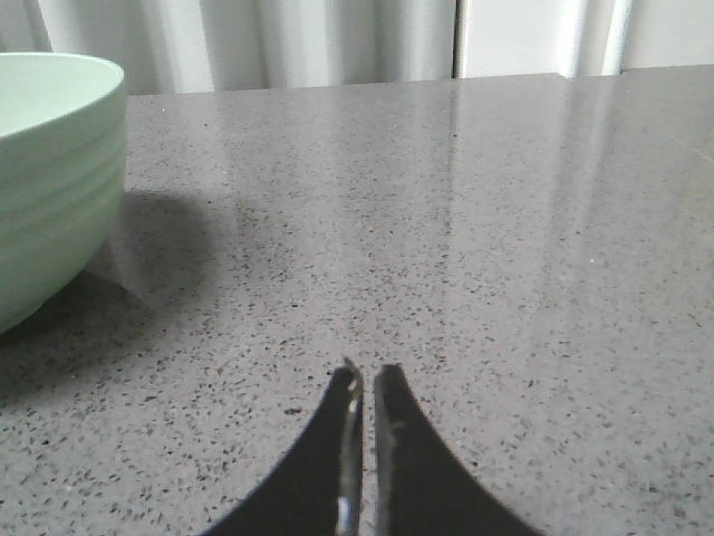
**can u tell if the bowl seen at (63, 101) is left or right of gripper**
left

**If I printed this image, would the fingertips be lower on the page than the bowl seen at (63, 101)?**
yes

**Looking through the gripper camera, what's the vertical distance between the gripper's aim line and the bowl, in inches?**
up: 2 in

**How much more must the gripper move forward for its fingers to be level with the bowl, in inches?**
8 in

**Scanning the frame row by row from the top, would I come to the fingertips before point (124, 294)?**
no

